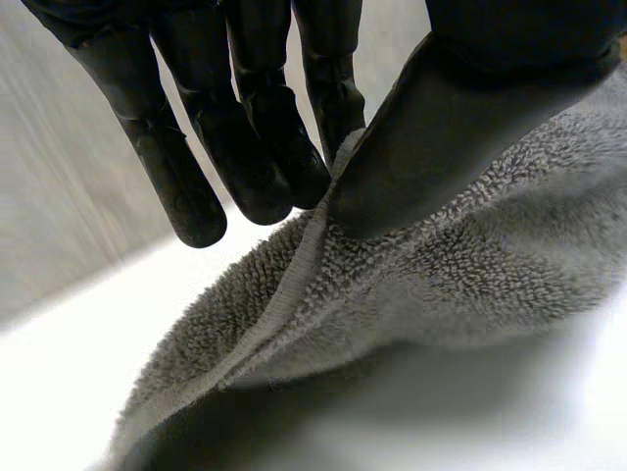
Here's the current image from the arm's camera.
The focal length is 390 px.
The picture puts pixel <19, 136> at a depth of 51.8 centimeters.
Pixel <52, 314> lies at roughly 53.2 centimeters from the camera.
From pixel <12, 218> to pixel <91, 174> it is 11.8 centimeters.
